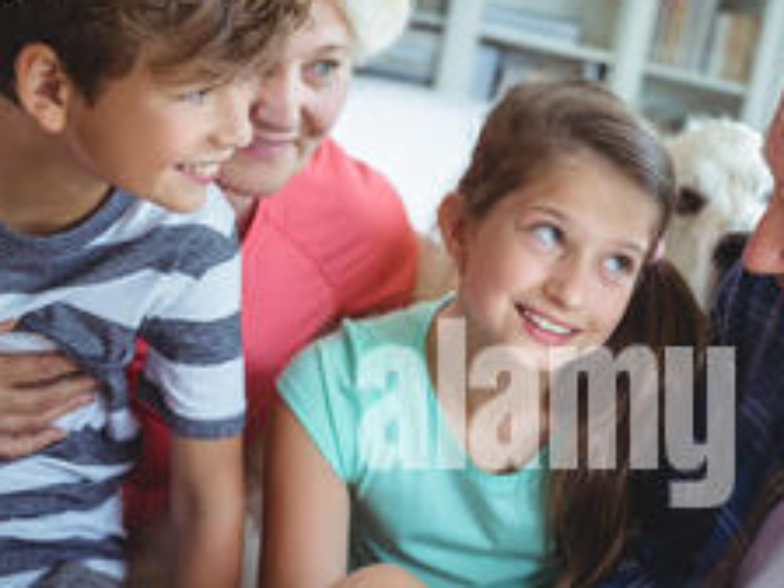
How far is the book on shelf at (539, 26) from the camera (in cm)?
397.7
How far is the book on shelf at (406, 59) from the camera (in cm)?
400.0
